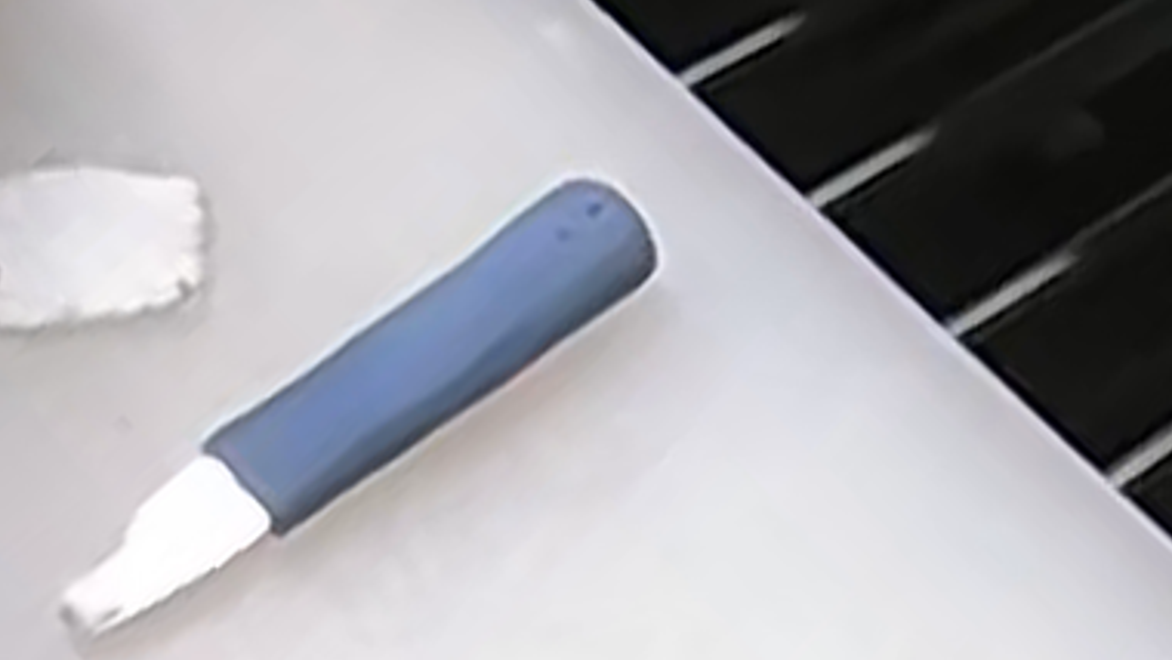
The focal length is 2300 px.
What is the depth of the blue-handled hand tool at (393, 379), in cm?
53.4
